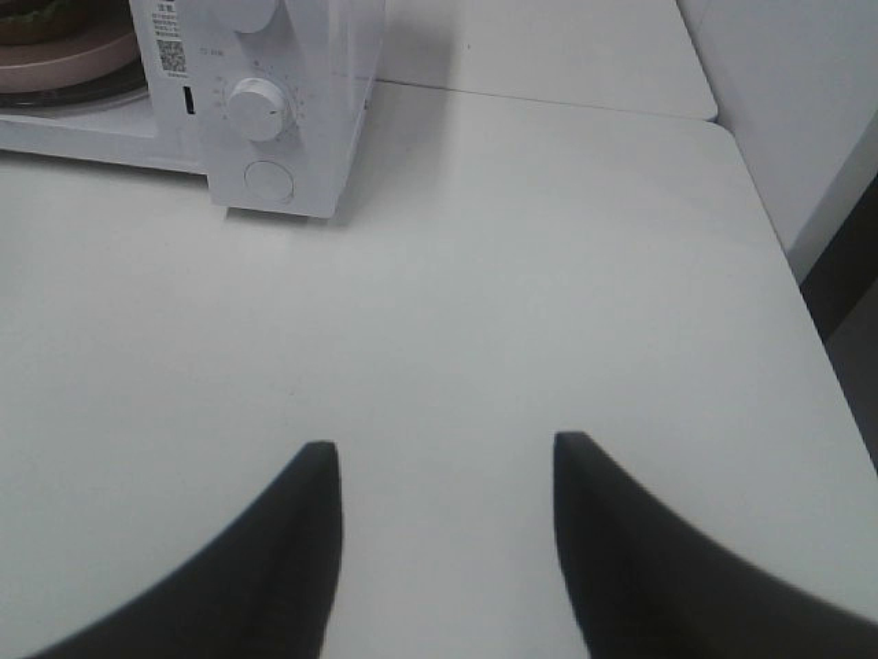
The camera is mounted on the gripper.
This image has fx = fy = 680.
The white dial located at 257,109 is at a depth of 17.1 in.
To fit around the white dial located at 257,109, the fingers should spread 1.5 in.
